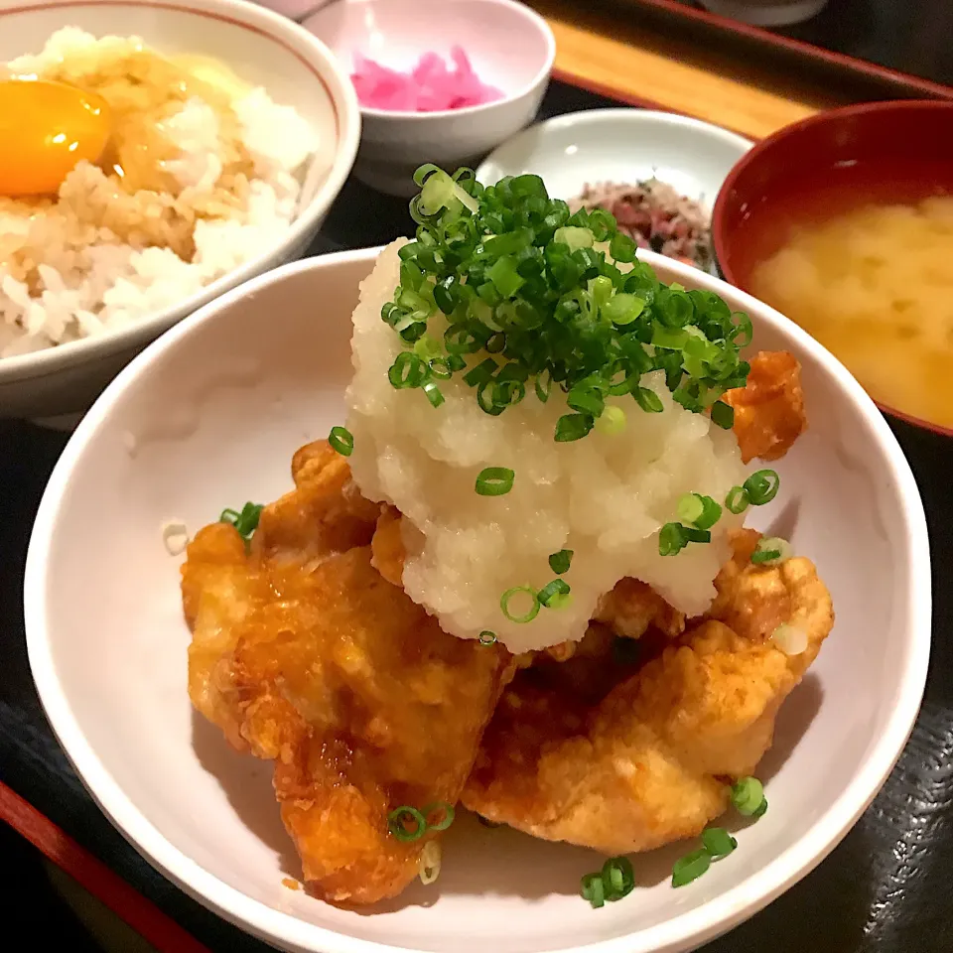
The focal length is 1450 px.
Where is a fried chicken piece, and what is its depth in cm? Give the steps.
Position in the image: (334, 682)
Opposite edges: (270, 507), (409, 881)
Apparent span = √((409 - 270)² + (881 - 507)²) = 399 px
True span ≈ 7.7 cm
Distance = focal length · true span / apparent span = 1450 · 7.7 / 399 = 28.0 cm
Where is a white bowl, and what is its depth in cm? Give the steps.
Position in the image: (619, 152)
Opposite edges: (486, 158), (750, 146)
Apparent span = √((750 - 486)² + (158 - 146)²) = 264 px
True span ≈ 8.1 cm
Distance = focal length · true span / apparent span = 1450 · 8.1 / 264 = 44.5 cm
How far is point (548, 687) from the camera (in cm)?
29.6
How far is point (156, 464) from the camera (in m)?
0.318
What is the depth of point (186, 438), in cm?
32.3
